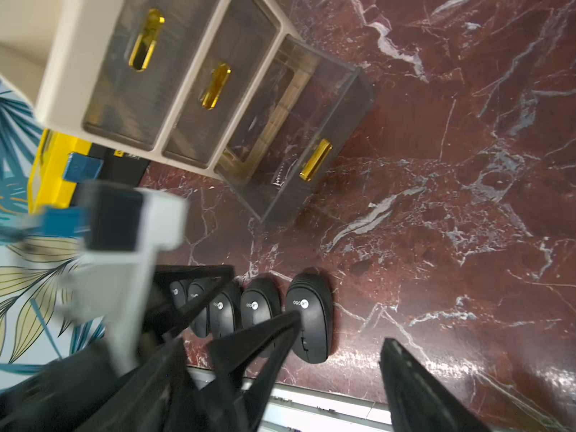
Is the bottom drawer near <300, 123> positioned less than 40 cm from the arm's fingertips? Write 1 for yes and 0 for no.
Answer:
1
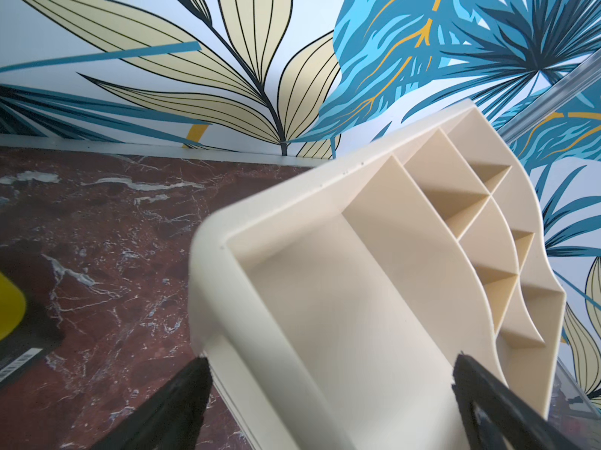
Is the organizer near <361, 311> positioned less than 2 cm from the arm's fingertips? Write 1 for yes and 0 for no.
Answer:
0
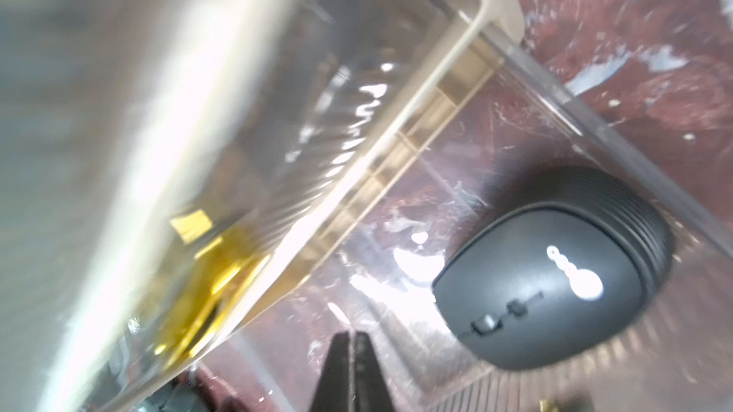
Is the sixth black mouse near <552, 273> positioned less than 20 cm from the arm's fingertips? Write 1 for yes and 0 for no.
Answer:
1
